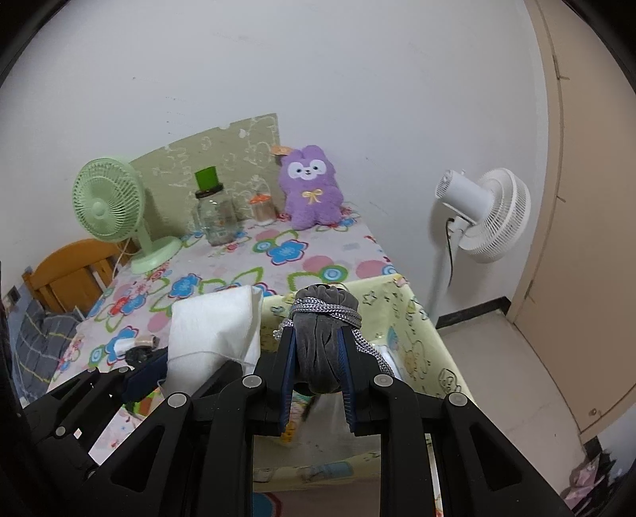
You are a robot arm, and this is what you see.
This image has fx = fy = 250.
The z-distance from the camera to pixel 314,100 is 0.520 meters.
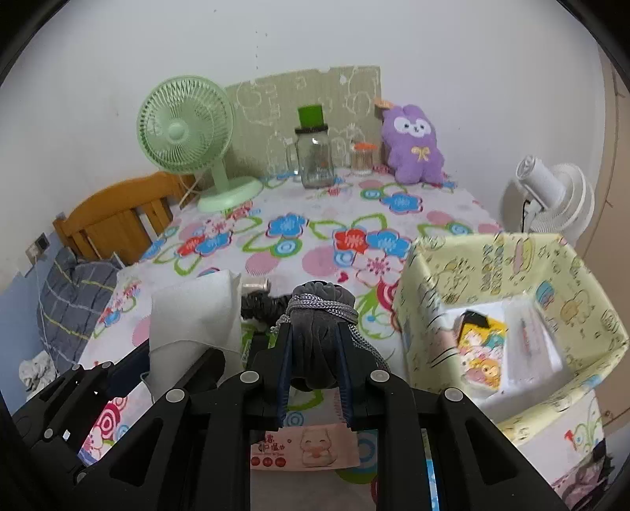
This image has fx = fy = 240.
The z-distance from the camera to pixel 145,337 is 0.262 meters.
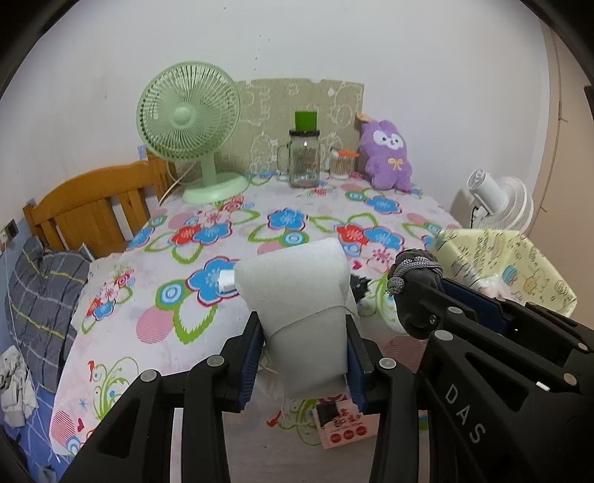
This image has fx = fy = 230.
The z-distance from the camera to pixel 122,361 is 0.184 meters.
